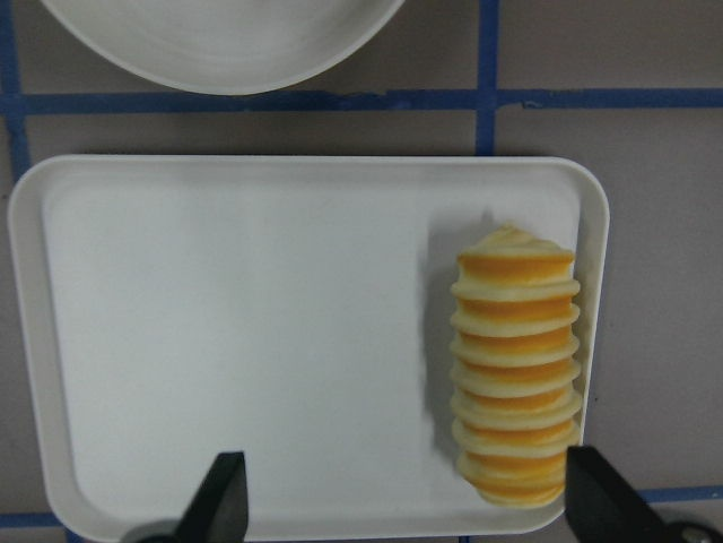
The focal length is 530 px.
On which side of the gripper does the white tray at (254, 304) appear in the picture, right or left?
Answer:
Left.
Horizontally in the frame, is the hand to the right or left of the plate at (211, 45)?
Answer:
Right.
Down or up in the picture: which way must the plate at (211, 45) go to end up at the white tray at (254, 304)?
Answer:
Down.
